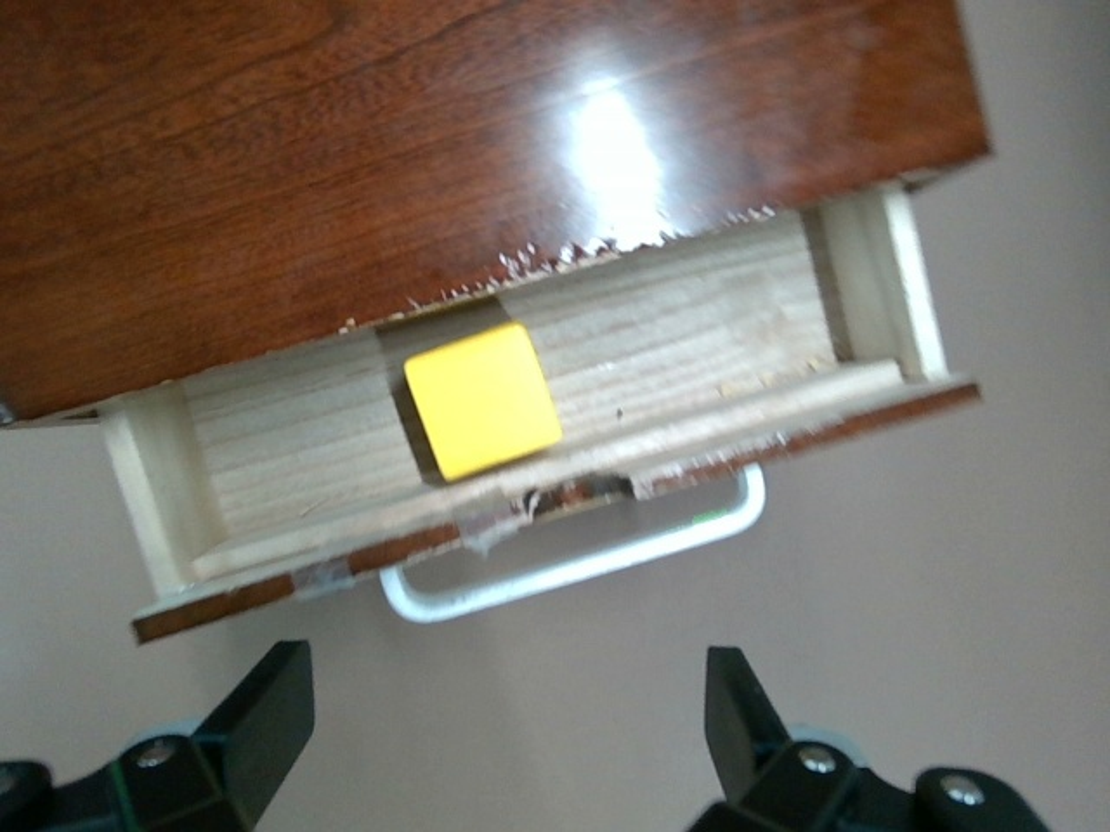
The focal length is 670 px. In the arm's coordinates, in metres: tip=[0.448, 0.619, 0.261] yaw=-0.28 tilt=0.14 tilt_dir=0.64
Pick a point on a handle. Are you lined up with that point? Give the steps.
Handle: pixel (574, 564)
Going straight down, the gripper lands at: (502, 512)
Offset right in the picture ≈ 0.028 m
Offset up in the picture ≈ -0.002 m
Picture right, in the arm's axes = (cos(yaw), sin(yaw)) = (cos(-0.28), sin(-0.28)) = (0.961, -0.276)
Picture up, in the arm's axes = (-sin(yaw), cos(yaw)) = (0.276, 0.961)
Move = offset right × picture right + offset up × picture up = 0.028 × (0.961, -0.276) + (-0.002) × (0.276, 0.961) = (0.026, -0.010) m
New position = tip + move = (0.448, 0.619) + (0.026, -0.010) = (0.474, 0.609) m
Length of the move = √(0.026² + (-0.010)²) = 0.028 m
Lined up (within 0.02 m)? 0.028 ≥ 0.02, so no
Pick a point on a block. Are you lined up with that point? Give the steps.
Block: pixel (484, 401)
Going straight down, the gripper lands at: (502, 512)
Offset right in the picture ≈ -0.009 m
Offset up in the picture ≈ 0.066 m
Picture right, in the arm's axes = (cos(yaw), sin(yaw)) = (cos(-0.28), sin(-0.28)) = (0.961, -0.276)
Picture up, in the arm's axes = (-sin(yaw), cos(yaw)) = (0.276, 0.961)
Move = offset right × picture right + offset up × picture up = -0.009 × (0.961, -0.276) + 0.066 × (0.276, 0.961) = (0.010, 0.066) m
New position = tip + move = (0.448, 0.619) + (0.010, 0.066) = (0.458, 0.685) m
Length of the move = √(0.010² + 0.066²) = 0.067 m
Lined up (within 0.02 m)? 0.067 ≥ 0.02, so no
